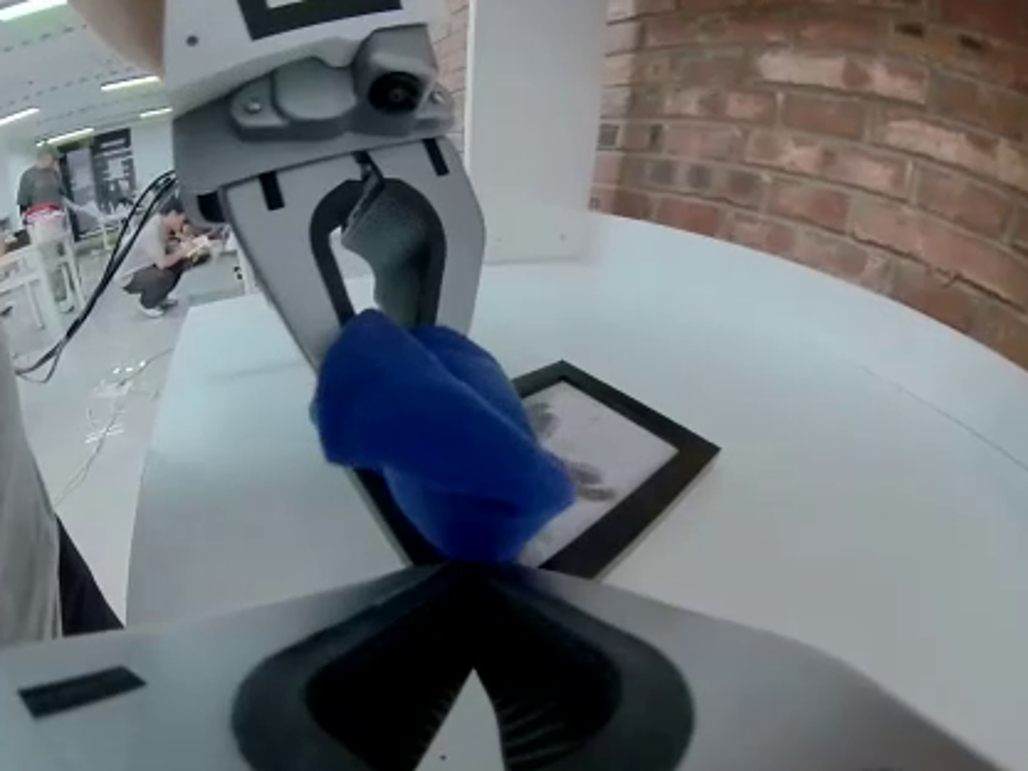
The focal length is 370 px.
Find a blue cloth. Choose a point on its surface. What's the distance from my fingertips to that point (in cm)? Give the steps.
Where the fingertips would meet: at (459, 547), depth ≈ 10.7 cm
Blue cloth: at (423, 408), depth ≈ 8.8 cm
Forward = object depth - fingertip depth = 8.8 - 10.7 = -1.9 cm
Right of the fingertips ≈ -0.7 cm
Down from the fingertips ≈ -4.4 cm
Total distance = √(forward² + right² + down²) = √((-1.9)² + (-0.7)² + (-4.4)²) = 4.8 cm
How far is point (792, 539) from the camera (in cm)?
13.6
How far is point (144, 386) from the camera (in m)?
1.66
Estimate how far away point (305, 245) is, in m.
0.11
